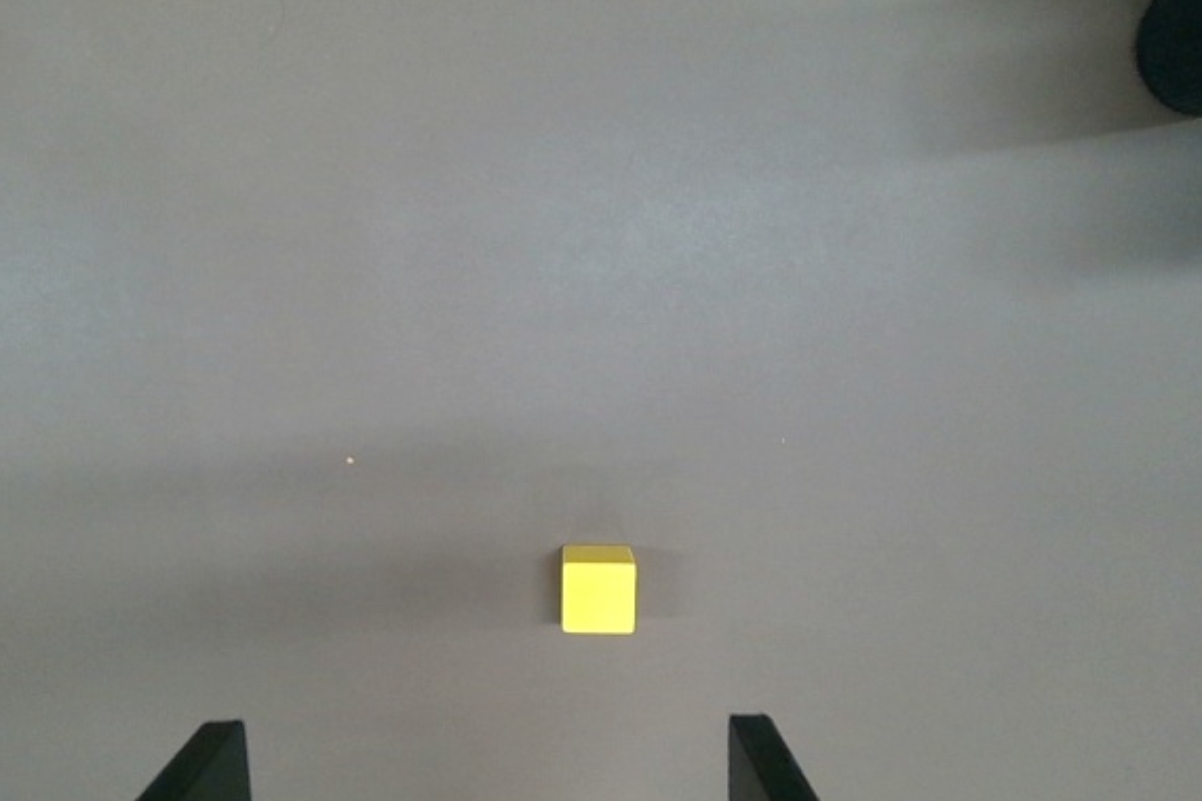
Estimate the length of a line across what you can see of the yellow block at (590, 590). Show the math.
True size ≈ 4.9 cm
Opposite edges: (561, 590), (635, 590)
Size in pixels = 635 - 561 = 74 px
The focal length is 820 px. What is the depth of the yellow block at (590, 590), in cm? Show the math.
Distance from the camera = focal length × true size / size in pixels = 820 × 4.9 / 74 = 54.3 cm
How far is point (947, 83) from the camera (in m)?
0.544
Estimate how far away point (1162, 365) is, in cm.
56.5
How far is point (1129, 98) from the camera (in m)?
0.543
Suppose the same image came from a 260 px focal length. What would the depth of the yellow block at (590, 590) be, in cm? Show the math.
Distance from the camera = focal length × true size / size in pixels = 260 × 4.9 / 74 = 17.2 cm
